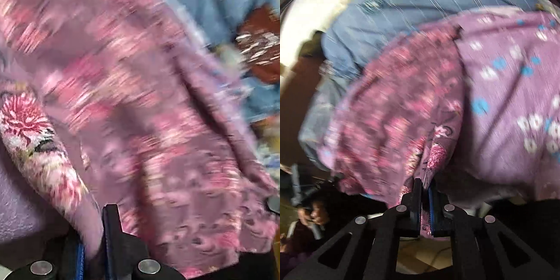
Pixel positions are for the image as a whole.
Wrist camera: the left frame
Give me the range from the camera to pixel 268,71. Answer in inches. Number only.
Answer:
38.0
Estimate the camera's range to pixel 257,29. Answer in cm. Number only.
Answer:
95.0
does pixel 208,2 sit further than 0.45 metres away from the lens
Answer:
Yes
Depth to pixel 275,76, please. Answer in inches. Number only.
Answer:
37.9
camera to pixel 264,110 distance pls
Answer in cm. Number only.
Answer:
100.5
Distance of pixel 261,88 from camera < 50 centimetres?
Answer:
No
